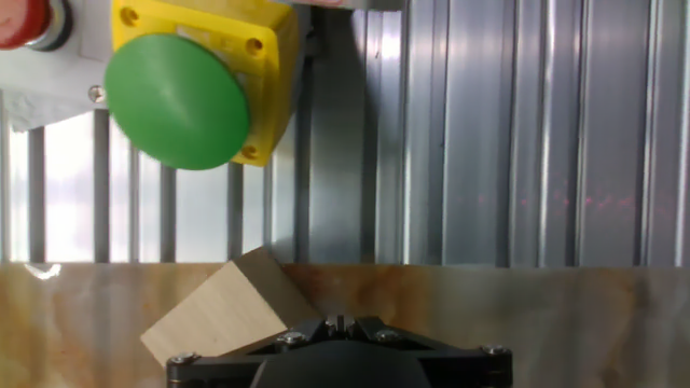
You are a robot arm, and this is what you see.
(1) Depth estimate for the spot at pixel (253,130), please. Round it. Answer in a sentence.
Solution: In this image, the depth of the spot at pixel (253,130) is roughly 9 inches.
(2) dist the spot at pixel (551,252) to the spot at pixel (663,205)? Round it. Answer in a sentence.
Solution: A straight line from the spot at pixel (551,252) to the spot at pixel (663,205) would be 3 inches long.
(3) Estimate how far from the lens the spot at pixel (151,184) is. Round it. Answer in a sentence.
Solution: The distance from the camera to the spot at pixel (151,184) is 12 inches.
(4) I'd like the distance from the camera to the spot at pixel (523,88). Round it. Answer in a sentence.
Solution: The z-distance from the camera to the spot at pixel (523,88) is 11 inches.
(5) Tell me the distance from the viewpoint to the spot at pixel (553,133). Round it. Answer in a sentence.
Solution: The spot at pixel (553,133) lies at roughly 11 inches from the camera.
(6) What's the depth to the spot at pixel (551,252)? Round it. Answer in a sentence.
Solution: The spot at pixel (551,252) is at a depth of 11 inches.
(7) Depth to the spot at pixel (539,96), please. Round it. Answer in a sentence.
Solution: Measured from the camera, the spot at pixel (539,96) is 11 inches away.
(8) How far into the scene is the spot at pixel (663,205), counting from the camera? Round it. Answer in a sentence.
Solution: The spot at pixel (663,205) sits 11 inches from the camera.
